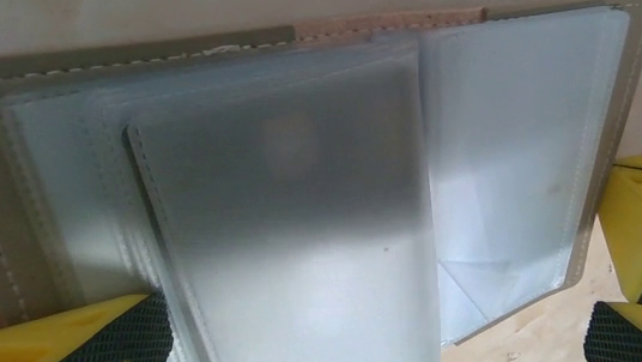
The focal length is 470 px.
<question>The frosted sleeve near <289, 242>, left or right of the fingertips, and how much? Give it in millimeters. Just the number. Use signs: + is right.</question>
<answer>-19</answer>
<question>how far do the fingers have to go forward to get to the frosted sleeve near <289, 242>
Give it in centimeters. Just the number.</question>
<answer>1.0</answer>
